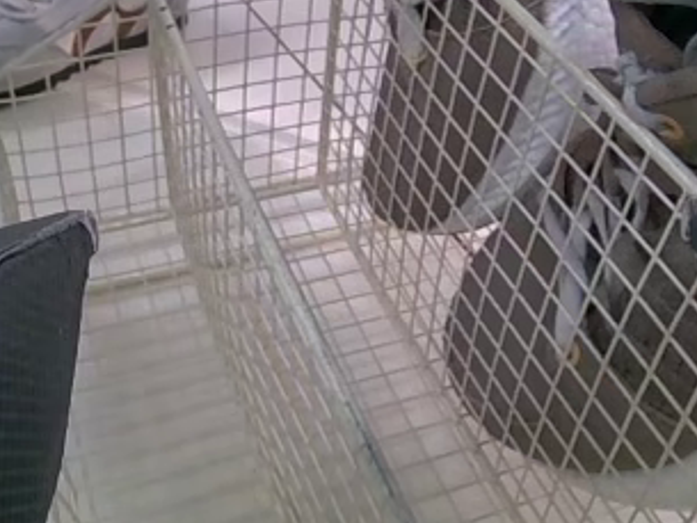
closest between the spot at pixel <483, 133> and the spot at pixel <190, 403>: spot at pixel <483, 133>
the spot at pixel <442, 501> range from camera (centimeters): 33.0
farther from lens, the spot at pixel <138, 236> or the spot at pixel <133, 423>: spot at pixel <138, 236>
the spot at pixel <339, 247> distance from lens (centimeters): 41.6
